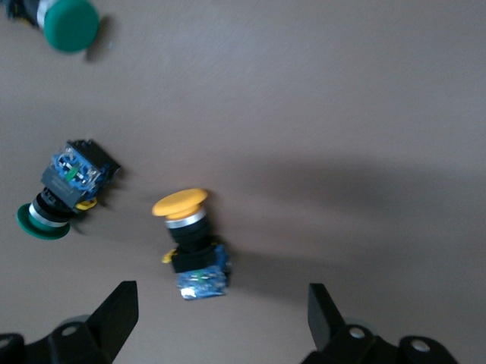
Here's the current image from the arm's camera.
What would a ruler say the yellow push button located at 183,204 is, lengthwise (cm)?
4.0
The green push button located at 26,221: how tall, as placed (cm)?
3.1
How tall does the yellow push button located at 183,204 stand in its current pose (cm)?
2.9
